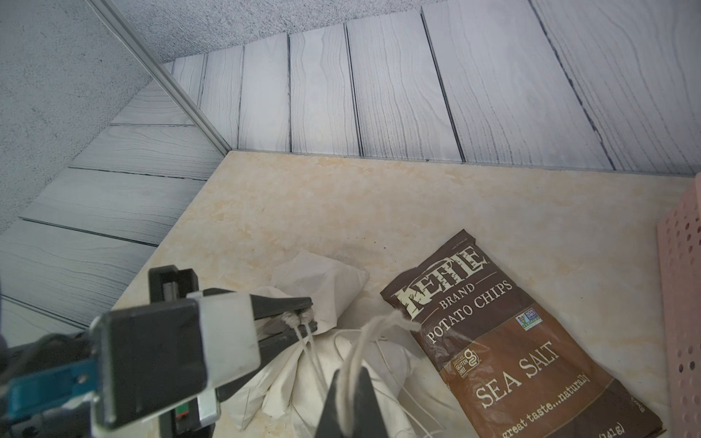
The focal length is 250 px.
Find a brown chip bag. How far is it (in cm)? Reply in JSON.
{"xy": [524, 380], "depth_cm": 26.9}
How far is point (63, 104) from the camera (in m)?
0.510
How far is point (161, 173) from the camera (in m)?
0.655
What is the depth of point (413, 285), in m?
0.369
